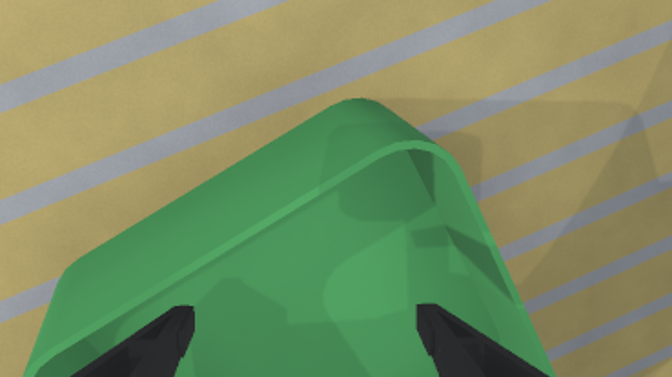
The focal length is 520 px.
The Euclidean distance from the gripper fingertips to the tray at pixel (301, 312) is 2.5 inches.
